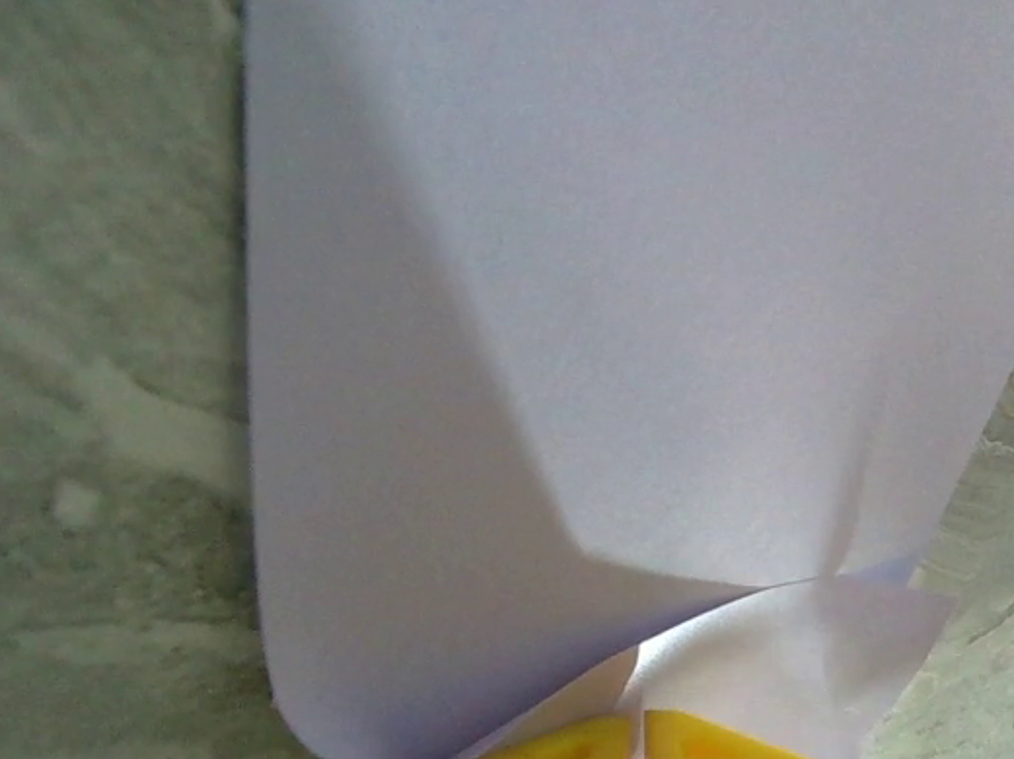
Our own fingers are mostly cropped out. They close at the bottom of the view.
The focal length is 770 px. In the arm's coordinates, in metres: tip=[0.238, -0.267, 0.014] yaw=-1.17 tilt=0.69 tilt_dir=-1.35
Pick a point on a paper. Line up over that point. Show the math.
Paper: pixel (670, 351)
Going straight down, the gripper lands at: (622, 744)
Offset right in the picture ≈ 0.005 m
Offset up in the picture ≈ 0.051 m
Picture right, in the arm's axes = (cos(yaw), sin(yaw)) = (cos(-1.17), sin(-1.17)) = (0.390, -0.921)
Picture up, in the arm's axes = (-sin(yaw), cos(yaw)) = (0.921, 0.390)
Move = offset right × picture right + offset up × picture up = 0.005 × (0.390, -0.921) + 0.051 × (0.921, 0.390) = (0.049, 0.015) m
Target = tip + move = (0.238, -0.267) + (0.049, 0.015) = (0.287, -0.252) m
Length of the move = √(0.049² + 0.015²) = 0.051 m
Already lined up (within 0.02 m)? 0.051 ≥ 0.02, so no
